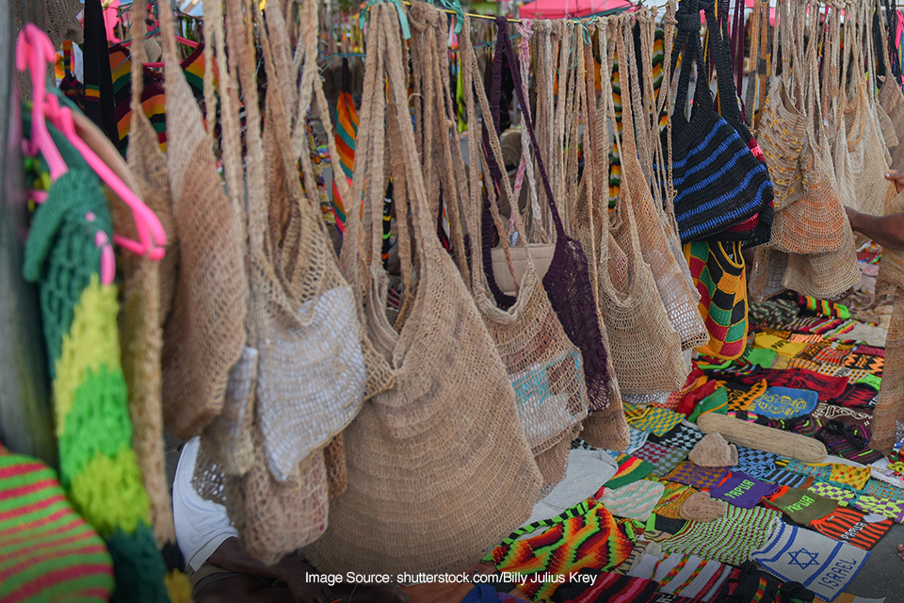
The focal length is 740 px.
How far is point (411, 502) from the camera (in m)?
1.136
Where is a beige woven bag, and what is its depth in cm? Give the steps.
Location: (437, 390)
Endpoints: (385, 4), (442, 569)
Size in the image = sqrt((442 - 385)^2 + (569 - 4)^2) = 568 px
Actual size ≈ 87.8 cm
Distance from the camera = focal length * actual size / size in the image = 740 * 87.8 / 568 = 114.4 cm
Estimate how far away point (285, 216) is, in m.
1.062
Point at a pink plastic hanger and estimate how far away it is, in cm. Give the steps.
Location: (65, 123)
Endpoints: (16, 44), (153, 259)
Size in the image = sqrt((153 - 16)^2 + (259 - 44)^2) = 255 px
Actual size ≈ 27.6 cm
Distance from the camera = focal length * actual size / size in the image = 740 * 27.6 / 255 = 80.1 cm
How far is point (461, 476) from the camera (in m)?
1.137
